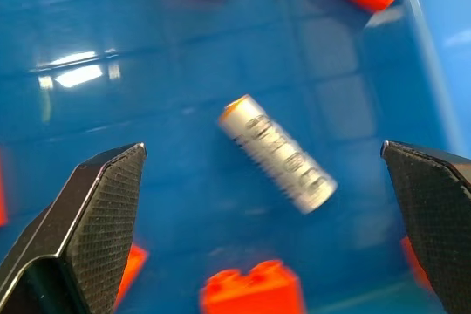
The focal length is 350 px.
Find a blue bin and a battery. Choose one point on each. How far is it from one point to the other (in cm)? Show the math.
Blue bin: pixel (78, 51), depth ~ 15.7 cm
Battery: pixel (297, 174), depth ~ 13.5 cm
Offset across the image ~ 10.9 cm
Depth offset = 15.7 - 13.5 = 2.2 cm
Straight-line distance = sqrt(offset across the image**2 + depth offset**2) = sqrt(10.9**2 + 2.2**2) = 11.1 cm
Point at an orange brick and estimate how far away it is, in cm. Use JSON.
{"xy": [256, 308], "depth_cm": 12.3}
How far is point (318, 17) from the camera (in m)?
0.159
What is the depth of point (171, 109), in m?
0.153
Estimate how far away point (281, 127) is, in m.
0.152
